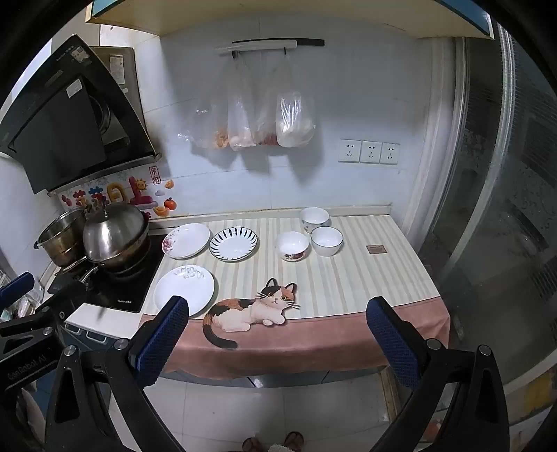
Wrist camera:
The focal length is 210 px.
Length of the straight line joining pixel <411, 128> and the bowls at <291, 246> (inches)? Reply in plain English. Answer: The vector from pixel <411, 128> to the bowls at <291, 246> has a length of 25.9 inches.
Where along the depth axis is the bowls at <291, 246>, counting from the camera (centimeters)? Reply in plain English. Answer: Seen from the camera, the bowls at <291, 246> lies at a depth of 76.0 centimeters.
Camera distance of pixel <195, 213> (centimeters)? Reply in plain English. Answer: From the viewpoint of this photo, pixel <195, 213> is 87.7 centimeters away.
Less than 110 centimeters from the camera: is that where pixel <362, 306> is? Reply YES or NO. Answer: YES.
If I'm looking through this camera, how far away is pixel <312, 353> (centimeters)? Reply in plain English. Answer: The distance from the camera to pixel <312, 353> is 48.4 centimeters.
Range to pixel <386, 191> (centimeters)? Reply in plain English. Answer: In this image, the depth of pixel <386, 191> is roughly 83.3 centimeters.
